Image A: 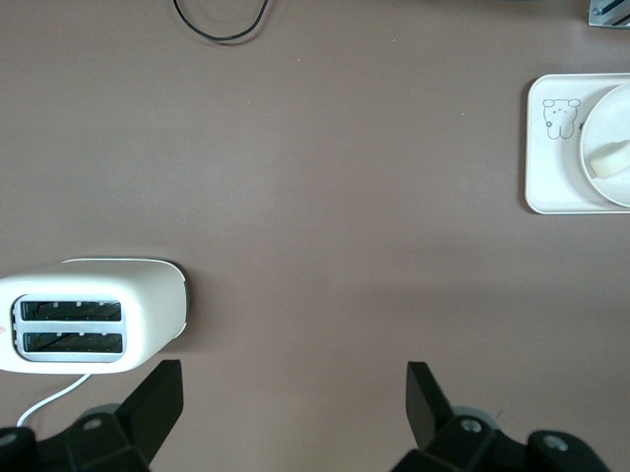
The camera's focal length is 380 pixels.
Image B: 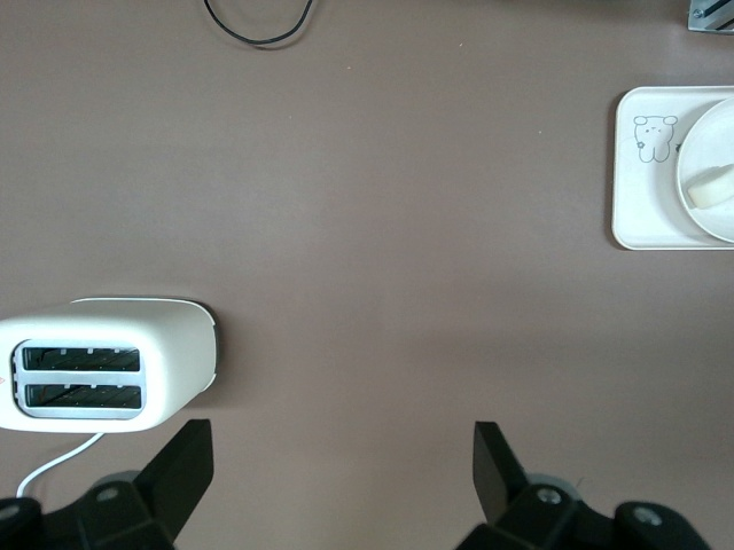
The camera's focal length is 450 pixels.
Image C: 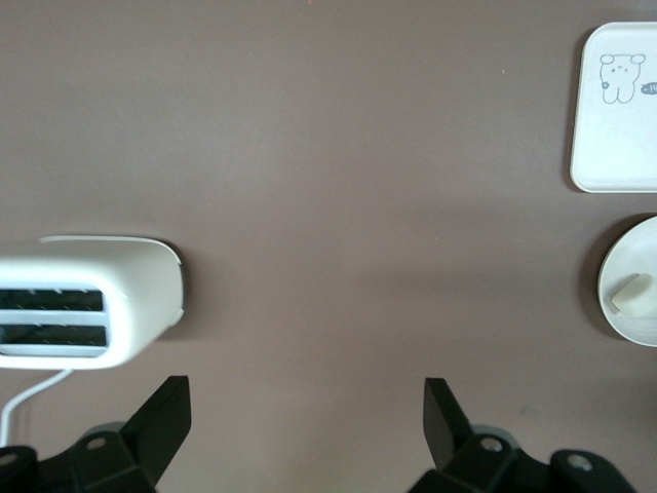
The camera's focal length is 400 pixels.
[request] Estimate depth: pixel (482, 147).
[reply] 55.9 centimetres.
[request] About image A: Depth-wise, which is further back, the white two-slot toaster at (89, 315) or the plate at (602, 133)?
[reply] The plate.
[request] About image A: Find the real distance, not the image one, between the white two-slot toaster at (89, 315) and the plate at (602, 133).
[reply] 82.4 centimetres.
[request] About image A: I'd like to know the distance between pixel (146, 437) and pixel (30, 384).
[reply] 71.2 centimetres.
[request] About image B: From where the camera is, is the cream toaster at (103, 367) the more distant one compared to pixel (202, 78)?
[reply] Nope.
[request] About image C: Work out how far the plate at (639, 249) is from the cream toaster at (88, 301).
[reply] 75.3 centimetres.
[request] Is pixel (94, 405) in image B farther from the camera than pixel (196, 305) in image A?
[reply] Nope.
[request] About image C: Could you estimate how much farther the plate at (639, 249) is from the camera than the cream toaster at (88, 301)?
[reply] 11.8 centimetres.
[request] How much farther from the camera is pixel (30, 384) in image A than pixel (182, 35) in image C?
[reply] 11.7 centimetres.
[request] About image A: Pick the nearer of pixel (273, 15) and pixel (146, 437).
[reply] Pixel (146, 437).
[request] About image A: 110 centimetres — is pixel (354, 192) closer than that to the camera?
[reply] Yep.
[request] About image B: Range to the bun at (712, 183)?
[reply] 59.6 centimetres.
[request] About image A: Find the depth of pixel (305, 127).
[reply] 61.8 centimetres.
